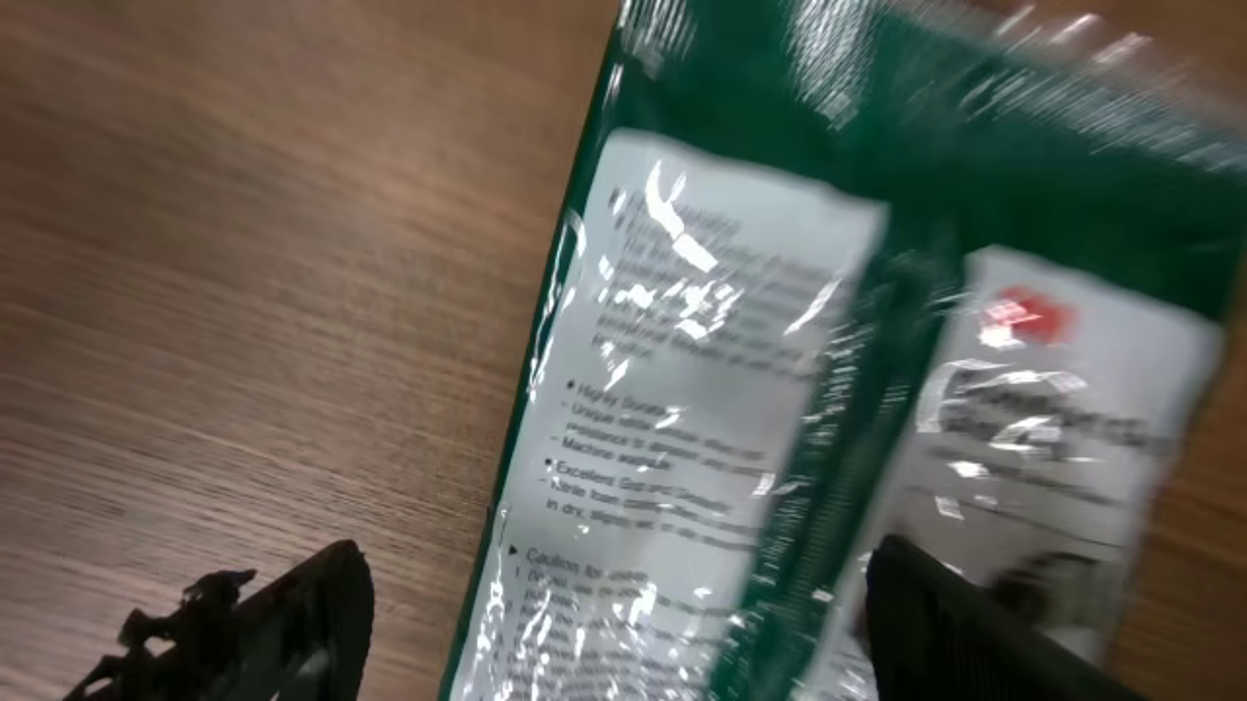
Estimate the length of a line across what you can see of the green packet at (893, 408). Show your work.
Real span ≈ 13.7 cm
Edge pixels: (535, 319), (1159, 475)
Span in pixels = √((1159 - 535)² + (475 - 319)²) = 643 px
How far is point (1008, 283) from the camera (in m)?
0.12
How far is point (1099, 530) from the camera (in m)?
0.13
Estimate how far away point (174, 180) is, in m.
0.13
